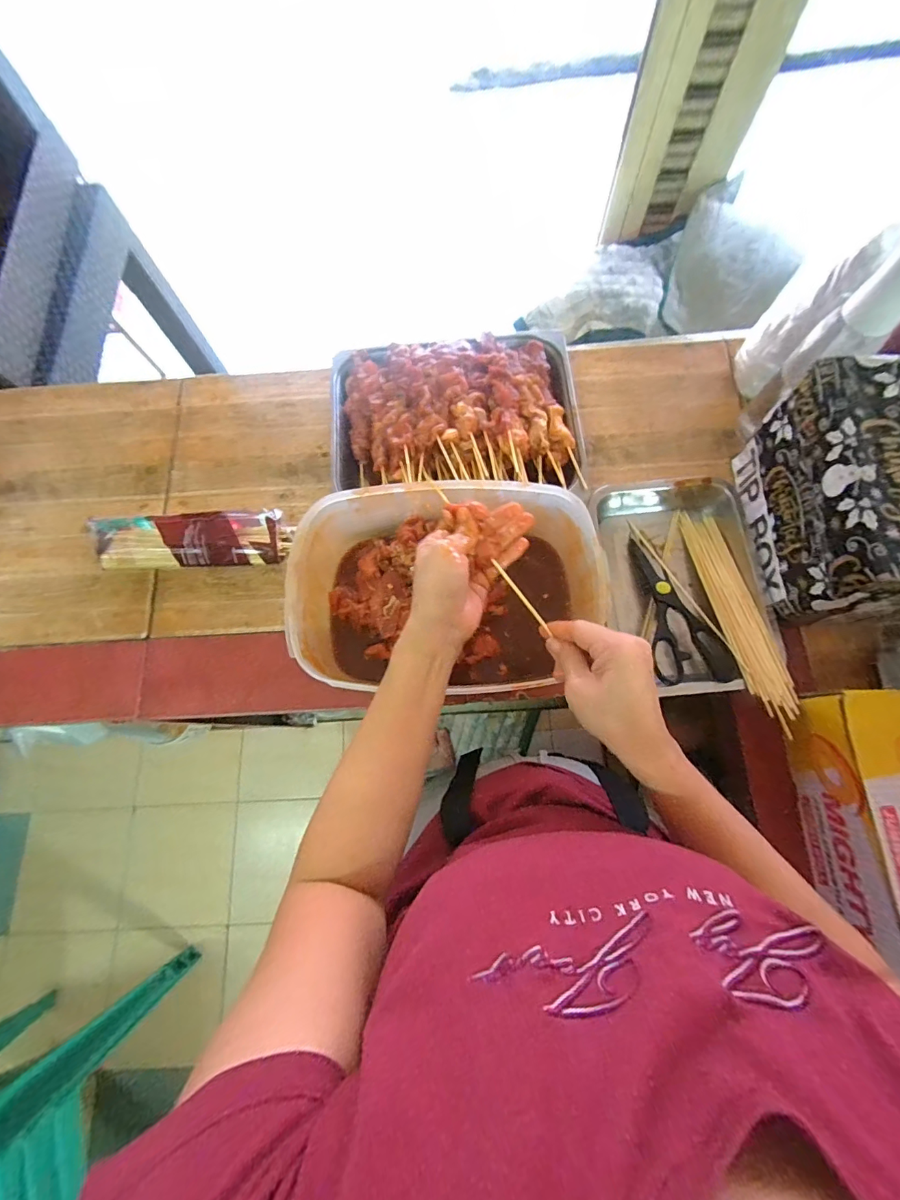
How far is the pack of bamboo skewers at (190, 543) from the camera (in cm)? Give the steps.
Edge pixels: (93, 541), (294, 531)
Physical span: about 26.3 cm
Span in the image = sqrt((294 - 93)^2 + (541 - 531)^2) = 201 px
Focal length: about 460 px
Distance = focal length * physical span / span in the image = 460 * 26.3 / 201 = 60.2 cm
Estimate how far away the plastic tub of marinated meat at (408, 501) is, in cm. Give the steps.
Edge pixels: (283, 588), (609, 588)
Physical span: about 36.9 cm
Span in the image = 609 - 283 = 326 px
Distance = focal length * physical span / span in the image = 460 * 36.9 / 326 = 52.1 cm
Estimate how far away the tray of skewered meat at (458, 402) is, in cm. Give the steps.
Edge pixels: (333, 418), (579, 417)
Physical span: about 32.2 cm
Span in the image = sqrt((579 - 333)^2 + (418 - 417)^2) = 246 px
Distance = focal length * physical span / span in the image = 460 * 32.2 / 246 = 60.2 cm
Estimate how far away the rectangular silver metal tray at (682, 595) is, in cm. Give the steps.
Edge pixels: (653, 481), (719, 692)
Physical span: about 27.2 cm
Span in the image = sqrt((719 - 653)^2 + (692 - 481)^2) = 221 px
Distance = focal length * physical span / span in the image = 460 * 27.2 / 221 = 56.6 cm
